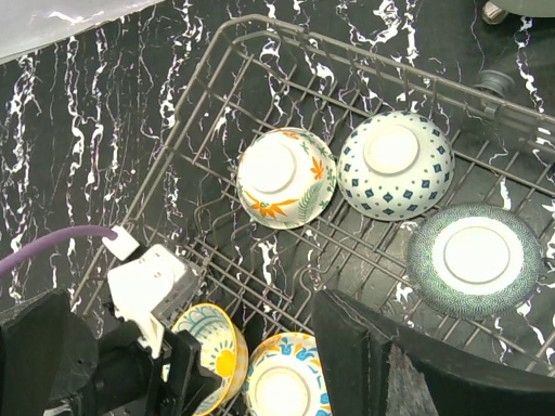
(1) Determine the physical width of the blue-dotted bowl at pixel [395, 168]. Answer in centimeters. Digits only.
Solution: 11
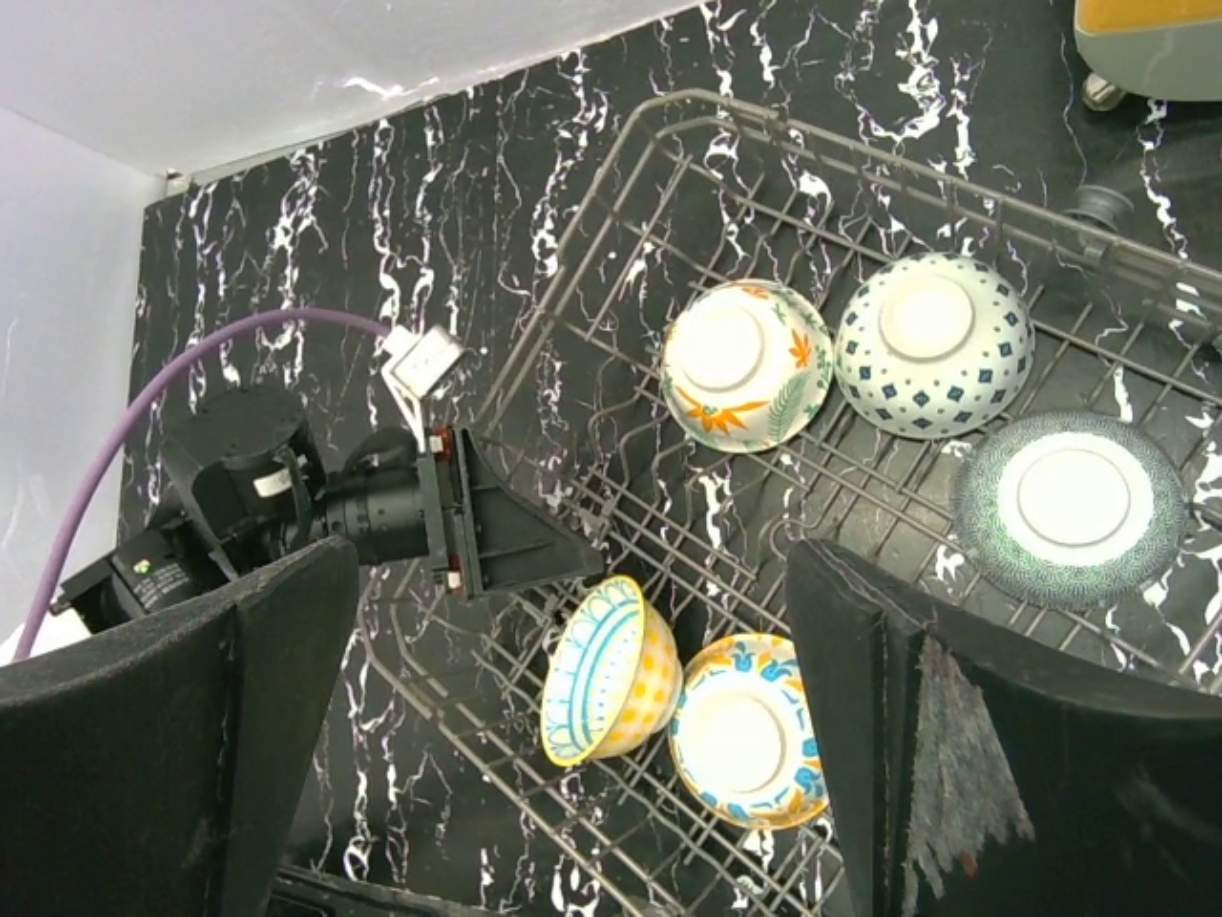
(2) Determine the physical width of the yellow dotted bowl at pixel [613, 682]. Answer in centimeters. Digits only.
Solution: 9
